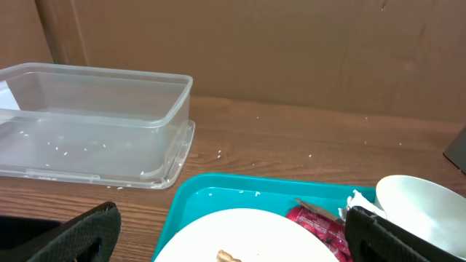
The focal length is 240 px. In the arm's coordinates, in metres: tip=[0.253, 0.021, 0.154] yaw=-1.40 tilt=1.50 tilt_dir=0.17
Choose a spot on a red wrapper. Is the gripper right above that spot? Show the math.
Red wrapper: pixel (321, 225)
Spot straight below the gripper: below the image
Gap right in the image ≈ 0.116 m
Gap up in the image ≈ 0.119 m
Image right, in the arm's axes = (cos(yaw), sin(yaw)) = (cos(-1.40), sin(-1.40)) = (0.170, -0.985)
Image up, in the arm's axes = (-sin(yaw), cos(yaw)) = (0.985, 0.170)
Move = gap right × image right + gap up × image up = 0.116 × (0.170, -0.985) + 0.119 × (0.985, 0.170) = (0.137, -0.094) m
Target = tip + move = (0.253, 0.021) + (0.137, -0.094) = (0.390, -0.073) m
Length of the move = √(0.137² + (-0.094)²) = 0.166 m
Lined up (within 0.02 m)? 0.166 ≥ 0.02, so no
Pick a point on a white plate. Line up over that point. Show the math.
White plate: pixel (259, 236)
Spot straight below the gripper: below the image
Gap right in the image ≈ 0.041 m
Gap up in the image ≈ 0.102 m
Image right, in the arm's axes = (cos(yaw), sin(yaw)) = (cos(-1.40), sin(-1.40)) = (0.170, -0.985)
Image up, in the arm's axes = (-sin(yaw), cos(yaw)) = (0.985, 0.170)
Move = gap right × image right + gap up × image up = 0.041 × (0.170, -0.985) + 0.102 × (0.985, 0.170) = (0.107, -0.023) m
Target = tip + move = (0.253, 0.021) + (0.107, -0.023) = (0.360, -0.002) m
Length of the move = √(0.107² + (-0.023)²) = 0.109 m
Already lined up (within 0.02 m)? 0.109 ≥ 0.02, so no
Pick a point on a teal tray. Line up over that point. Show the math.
Teal tray: pixel (214, 192)
Spot straight below the gripper: below the image
Gap right in the image ≈ -0.014 m
Gap up in the image ≈ 0.177 m
Image right, in the arm's axes = (cos(yaw), sin(yaw)) = (cos(-1.40), sin(-1.40)) = (0.170, -0.985)
Image up, in the arm's axes = (-sin(yaw), cos(yaw)) = (0.985, 0.170)
Move = gap right × image right + gap up × image up = -0.014 × (0.170, -0.985) + 0.177 × (0.985, 0.170) = (0.172, 0.044) m
Target = tip + move = (0.253, 0.021) + (0.172, 0.044) = (0.425, 0.065) m
Length of the move = √(0.172² + 0.044²) = 0.178 m
Already lined up (within 0.02 m)? 0.178 ≥ 0.02, so no
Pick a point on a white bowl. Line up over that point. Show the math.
White bowl: pixel (424, 207)
Spot straight below the gripper: below the image
Gap right in the image ≈ 0.262 m
Gap up in the image ≈ 0.151 m
Image right, in the arm's axes = (cos(yaw), sin(yaw)) = (cos(-1.40), sin(-1.40)) = (0.170, -0.985)
Image up, in the arm's axes = (-sin(yaw), cos(yaw)) = (0.985, 0.170)
Move = gap right × image right + gap up × image up = 0.262 × (0.170, -0.985) + 0.151 × (0.985, 0.170) = (0.193, -0.232) m
Target = tip + move = (0.253, 0.021) + (0.193, -0.232) = (0.446, -0.211) m
Length of the move = √(0.193² + (-0.232)²) = 0.302 m
Already lined up (within 0.02 m)? 0.302 ≥ 0.02, so no
